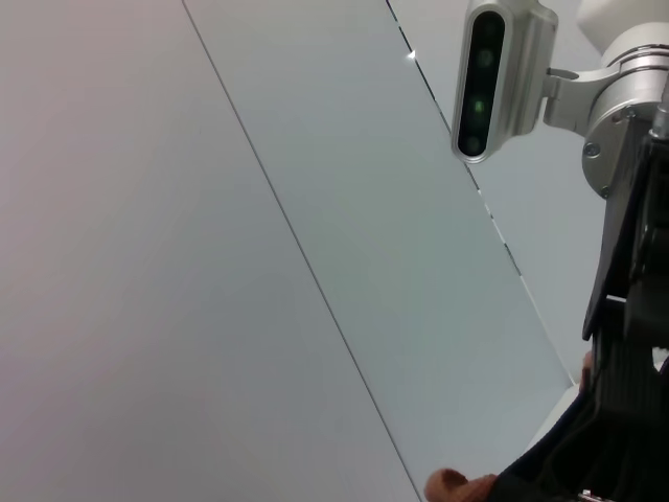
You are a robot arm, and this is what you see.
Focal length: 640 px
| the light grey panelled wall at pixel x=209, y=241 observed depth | 58.0 centimetres |
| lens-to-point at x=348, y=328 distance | 66.9 centimetres |
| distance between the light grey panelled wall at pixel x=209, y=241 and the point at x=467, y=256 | 41.2 centimetres |
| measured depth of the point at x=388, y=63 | 87.1 centimetres |
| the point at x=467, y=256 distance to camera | 86.5 centimetres |
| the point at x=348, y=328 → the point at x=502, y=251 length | 36.1 centimetres |
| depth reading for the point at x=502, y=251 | 93.2 centimetres |
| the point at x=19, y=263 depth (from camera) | 46.7 centimetres |
